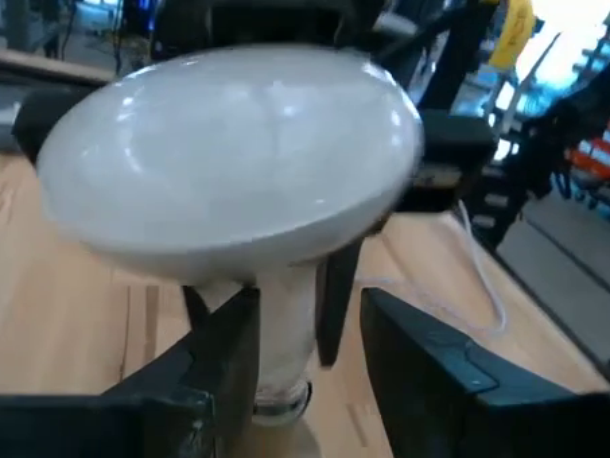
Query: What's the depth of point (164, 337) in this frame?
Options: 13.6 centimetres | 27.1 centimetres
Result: 27.1 centimetres
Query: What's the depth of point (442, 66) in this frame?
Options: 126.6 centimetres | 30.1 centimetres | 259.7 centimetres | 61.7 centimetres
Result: 61.7 centimetres
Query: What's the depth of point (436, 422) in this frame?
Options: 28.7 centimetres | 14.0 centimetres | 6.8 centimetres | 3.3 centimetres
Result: 6.8 centimetres
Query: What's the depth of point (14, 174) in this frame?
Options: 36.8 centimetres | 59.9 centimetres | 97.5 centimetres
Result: 36.8 centimetres
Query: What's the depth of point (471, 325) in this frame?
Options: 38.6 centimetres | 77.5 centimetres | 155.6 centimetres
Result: 38.6 centimetres
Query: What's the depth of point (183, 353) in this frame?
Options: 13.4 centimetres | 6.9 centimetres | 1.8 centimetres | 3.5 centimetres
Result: 6.9 centimetres
